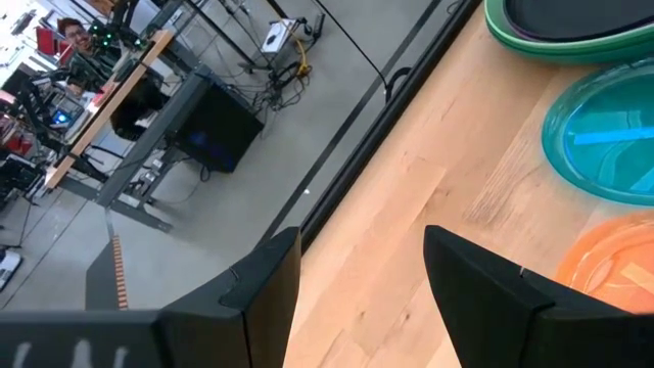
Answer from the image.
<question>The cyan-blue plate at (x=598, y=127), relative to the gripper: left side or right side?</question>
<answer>right</answer>
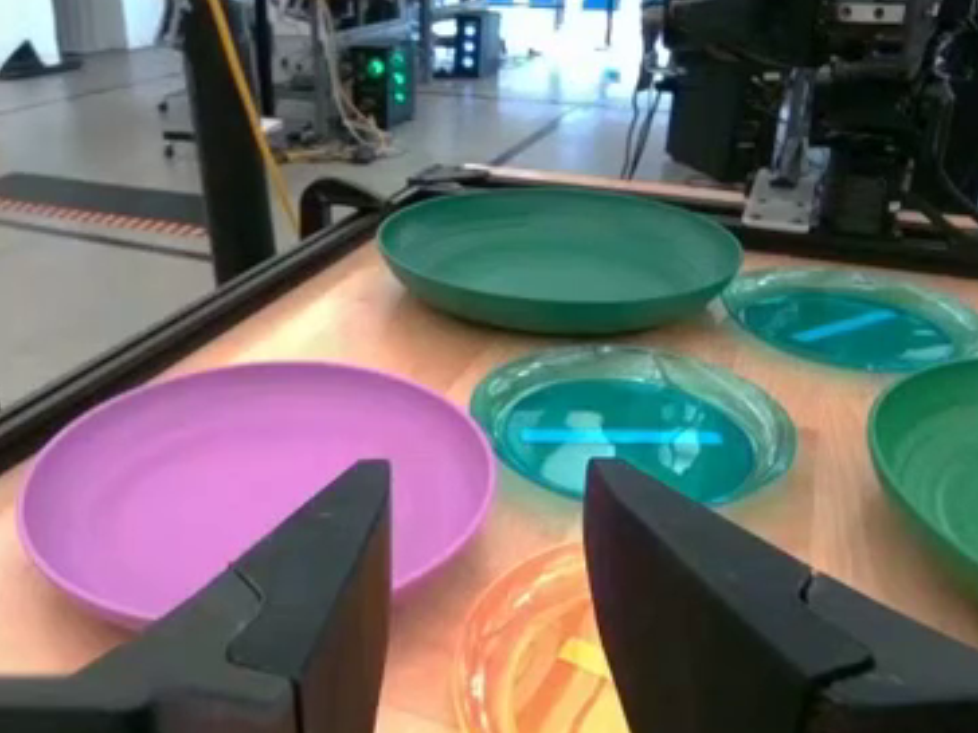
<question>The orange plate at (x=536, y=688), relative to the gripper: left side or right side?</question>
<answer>right</answer>
